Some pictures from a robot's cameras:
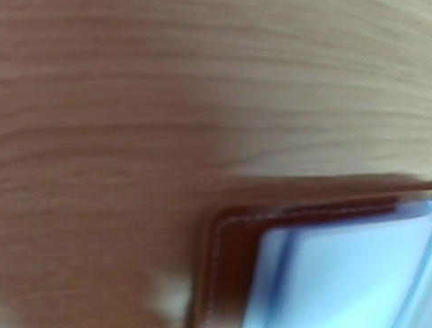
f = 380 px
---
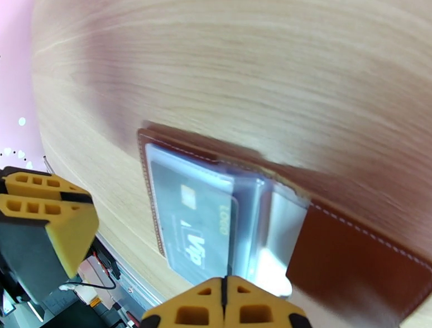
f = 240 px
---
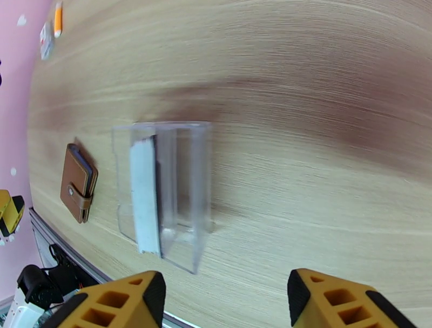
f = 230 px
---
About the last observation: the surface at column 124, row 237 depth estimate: 0.267 m
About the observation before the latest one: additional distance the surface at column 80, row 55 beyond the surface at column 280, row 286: 0.048 m
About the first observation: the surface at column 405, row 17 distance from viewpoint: 0.082 m
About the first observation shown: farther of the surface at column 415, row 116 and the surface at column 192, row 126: The surface at column 415, row 116
